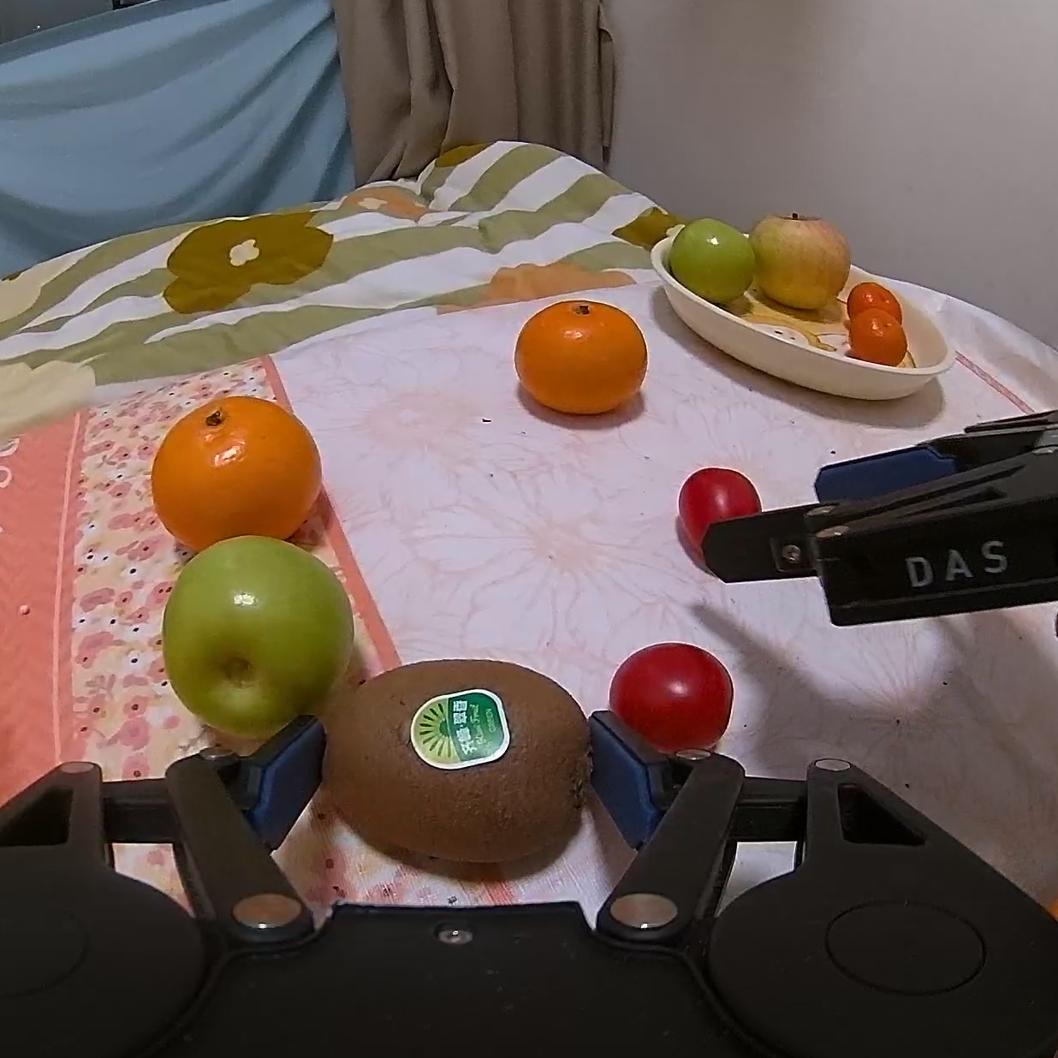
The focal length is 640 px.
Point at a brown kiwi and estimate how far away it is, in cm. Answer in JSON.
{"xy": [456, 758], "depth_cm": 12.8}
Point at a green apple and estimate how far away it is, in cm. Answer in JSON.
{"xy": [257, 633], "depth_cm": 14.9}
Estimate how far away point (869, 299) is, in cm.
31.5
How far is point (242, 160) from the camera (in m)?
1.16
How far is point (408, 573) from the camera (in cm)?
21.7
